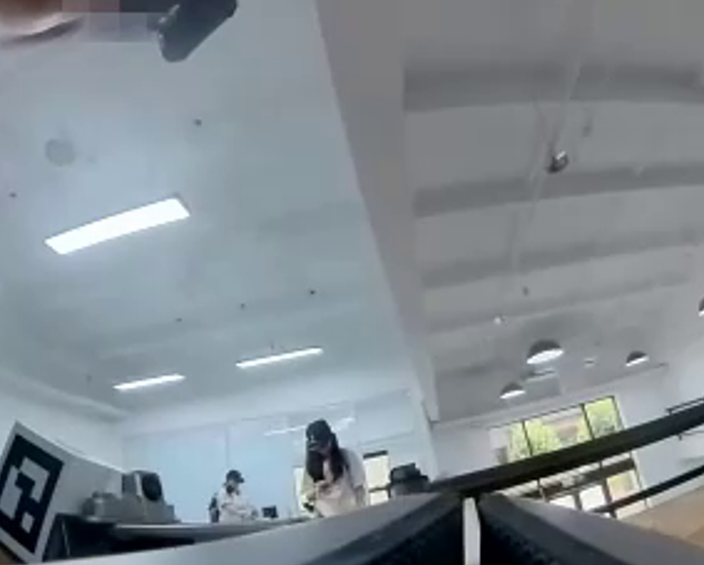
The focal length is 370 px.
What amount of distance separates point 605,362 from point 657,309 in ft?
4.965

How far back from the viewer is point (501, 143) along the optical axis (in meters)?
3.298

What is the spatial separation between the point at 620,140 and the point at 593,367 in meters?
5.019

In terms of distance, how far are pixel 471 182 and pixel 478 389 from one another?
4710 millimetres

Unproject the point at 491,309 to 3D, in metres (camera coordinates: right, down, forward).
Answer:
(2.189, 0.427, 5.701)

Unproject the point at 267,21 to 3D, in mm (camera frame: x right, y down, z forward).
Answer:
(-638, -1686, 2317)

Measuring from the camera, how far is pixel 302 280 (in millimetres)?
5042

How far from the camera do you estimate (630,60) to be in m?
2.338

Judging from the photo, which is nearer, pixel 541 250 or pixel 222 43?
pixel 222 43

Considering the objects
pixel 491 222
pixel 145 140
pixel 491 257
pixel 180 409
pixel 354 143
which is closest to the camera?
pixel 354 143

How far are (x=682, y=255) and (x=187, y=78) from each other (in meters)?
6.945

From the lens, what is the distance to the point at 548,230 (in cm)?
435.8

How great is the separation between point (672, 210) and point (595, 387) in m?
4.082

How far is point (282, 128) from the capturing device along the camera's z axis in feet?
10.215

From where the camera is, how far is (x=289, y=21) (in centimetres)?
233.2

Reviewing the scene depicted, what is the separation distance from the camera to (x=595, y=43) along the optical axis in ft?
7.413

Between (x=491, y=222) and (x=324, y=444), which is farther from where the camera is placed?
(x=491, y=222)

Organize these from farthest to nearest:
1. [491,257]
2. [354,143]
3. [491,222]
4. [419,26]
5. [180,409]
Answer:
[180,409]
[491,257]
[491,222]
[419,26]
[354,143]

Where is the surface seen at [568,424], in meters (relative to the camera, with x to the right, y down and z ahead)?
(4.040, 2.771, 6.088)

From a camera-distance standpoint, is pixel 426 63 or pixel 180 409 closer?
pixel 426 63

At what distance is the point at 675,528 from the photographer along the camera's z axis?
1.829 feet

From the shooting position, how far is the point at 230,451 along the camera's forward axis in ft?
18.582

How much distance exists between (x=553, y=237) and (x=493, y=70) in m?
2.701
